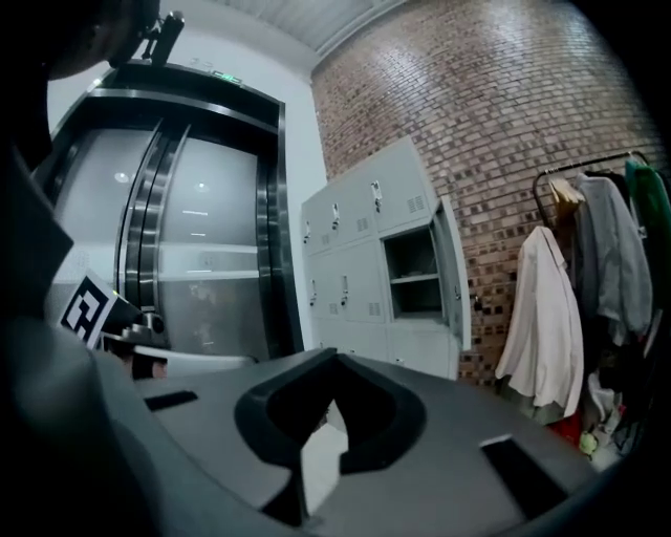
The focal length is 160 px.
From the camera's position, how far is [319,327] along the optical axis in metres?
1.053

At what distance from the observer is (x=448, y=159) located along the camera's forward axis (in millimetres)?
828

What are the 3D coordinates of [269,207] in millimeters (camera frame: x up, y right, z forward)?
(487, -547, 1226)

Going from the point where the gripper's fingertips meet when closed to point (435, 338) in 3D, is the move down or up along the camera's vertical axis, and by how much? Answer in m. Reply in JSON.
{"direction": "down", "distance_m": 0.254}

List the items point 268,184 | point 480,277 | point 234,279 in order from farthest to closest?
point 268,184 → point 234,279 → point 480,277

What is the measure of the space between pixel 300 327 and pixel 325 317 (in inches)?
8.02

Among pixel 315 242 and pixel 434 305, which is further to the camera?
pixel 315 242

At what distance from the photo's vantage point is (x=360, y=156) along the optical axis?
4.397 feet

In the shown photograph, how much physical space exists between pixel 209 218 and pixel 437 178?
1.623 metres

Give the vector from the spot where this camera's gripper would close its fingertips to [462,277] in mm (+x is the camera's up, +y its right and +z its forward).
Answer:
(22, 328, 227)

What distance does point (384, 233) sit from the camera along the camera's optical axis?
73.9 cm

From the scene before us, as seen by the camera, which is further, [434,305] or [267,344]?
[267,344]

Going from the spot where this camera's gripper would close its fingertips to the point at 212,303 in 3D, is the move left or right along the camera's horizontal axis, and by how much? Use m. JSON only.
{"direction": "left", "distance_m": 0.789}

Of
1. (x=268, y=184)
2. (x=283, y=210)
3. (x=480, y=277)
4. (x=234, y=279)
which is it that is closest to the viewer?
(x=480, y=277)

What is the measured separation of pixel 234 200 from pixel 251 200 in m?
0.142

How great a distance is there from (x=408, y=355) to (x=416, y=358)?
0.041 m

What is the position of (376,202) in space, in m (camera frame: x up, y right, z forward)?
(0.316, 0.212, 0.757)

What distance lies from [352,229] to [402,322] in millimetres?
550

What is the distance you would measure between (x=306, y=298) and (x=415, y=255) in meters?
0.796

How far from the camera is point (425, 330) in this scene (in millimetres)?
595

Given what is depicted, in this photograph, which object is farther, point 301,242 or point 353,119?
point 353,119

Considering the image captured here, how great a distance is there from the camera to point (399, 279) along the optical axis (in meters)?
0.716

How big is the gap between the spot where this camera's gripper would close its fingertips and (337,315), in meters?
0.876

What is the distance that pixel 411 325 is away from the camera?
636 millimetres

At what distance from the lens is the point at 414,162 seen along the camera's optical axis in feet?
2.025

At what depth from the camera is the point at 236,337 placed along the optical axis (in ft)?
2.999

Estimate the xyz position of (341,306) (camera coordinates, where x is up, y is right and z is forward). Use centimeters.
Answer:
(-24.8, 3.6, 92.0)
